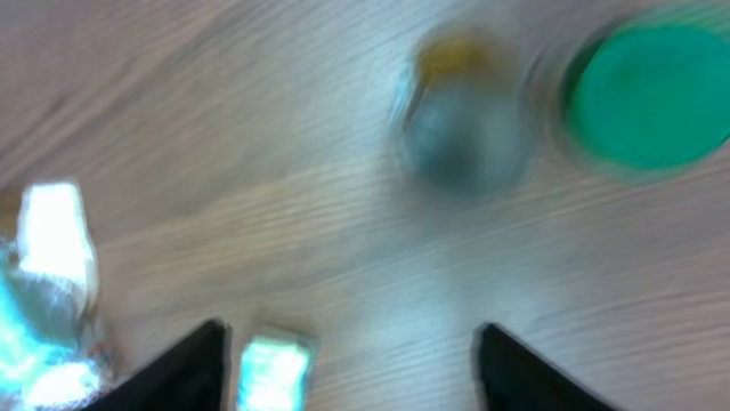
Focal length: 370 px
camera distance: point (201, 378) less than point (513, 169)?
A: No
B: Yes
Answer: B
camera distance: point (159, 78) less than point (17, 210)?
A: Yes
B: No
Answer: A
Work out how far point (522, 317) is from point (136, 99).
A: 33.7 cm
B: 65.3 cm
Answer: A
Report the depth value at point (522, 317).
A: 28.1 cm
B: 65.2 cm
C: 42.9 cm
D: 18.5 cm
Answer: A
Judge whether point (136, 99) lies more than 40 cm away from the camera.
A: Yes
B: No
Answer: B
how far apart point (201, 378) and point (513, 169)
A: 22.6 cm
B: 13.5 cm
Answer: A
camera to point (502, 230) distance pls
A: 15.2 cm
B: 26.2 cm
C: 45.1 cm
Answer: B
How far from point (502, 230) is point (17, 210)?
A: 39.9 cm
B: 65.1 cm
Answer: A
